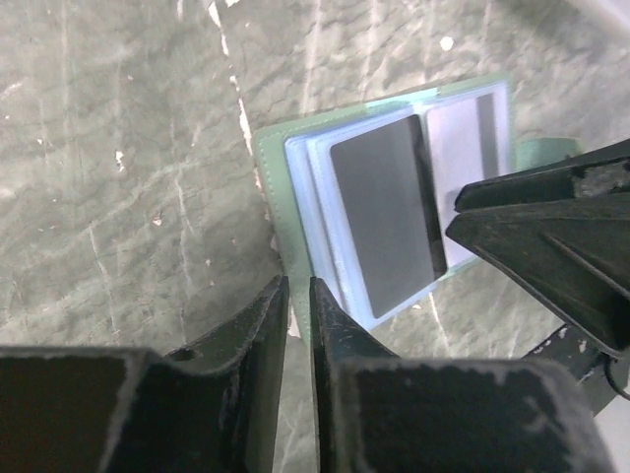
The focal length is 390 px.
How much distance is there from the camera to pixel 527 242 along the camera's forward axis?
15.3 centimetres

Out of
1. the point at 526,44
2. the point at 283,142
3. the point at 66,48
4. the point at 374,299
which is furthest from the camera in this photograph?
the point at 526,44

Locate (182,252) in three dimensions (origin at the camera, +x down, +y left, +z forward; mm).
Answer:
(5, 51, 150)

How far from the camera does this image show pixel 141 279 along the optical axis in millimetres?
145

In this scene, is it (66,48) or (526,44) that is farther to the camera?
(526,44)

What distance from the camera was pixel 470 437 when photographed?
3.1 centimetres

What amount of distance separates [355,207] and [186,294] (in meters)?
0.081

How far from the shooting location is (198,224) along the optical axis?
0.151m

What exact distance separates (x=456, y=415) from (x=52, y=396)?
0.112 feet

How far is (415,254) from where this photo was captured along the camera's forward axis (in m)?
0.197

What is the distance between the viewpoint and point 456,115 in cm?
19.9

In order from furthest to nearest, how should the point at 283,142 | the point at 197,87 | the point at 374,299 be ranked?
the point at 374,299 → the point at 283,142 → the point at 197,87

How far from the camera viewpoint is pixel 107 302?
14.0 cm

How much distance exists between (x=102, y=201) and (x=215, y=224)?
0.133 ft

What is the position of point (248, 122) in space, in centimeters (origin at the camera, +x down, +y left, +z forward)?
(-4.6, 2.6, 15.3)

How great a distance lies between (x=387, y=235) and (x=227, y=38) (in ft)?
0.353

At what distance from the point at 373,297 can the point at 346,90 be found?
97mm

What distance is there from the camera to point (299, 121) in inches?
6.46

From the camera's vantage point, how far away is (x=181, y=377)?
4.1 cm

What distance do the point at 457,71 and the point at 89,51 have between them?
0.171 meters

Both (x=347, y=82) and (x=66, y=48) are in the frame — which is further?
(x=347, y=82)

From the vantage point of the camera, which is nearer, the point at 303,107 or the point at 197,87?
the point at 197,87

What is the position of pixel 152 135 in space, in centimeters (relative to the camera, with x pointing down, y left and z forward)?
(-3.7, 5.8, 13.7)
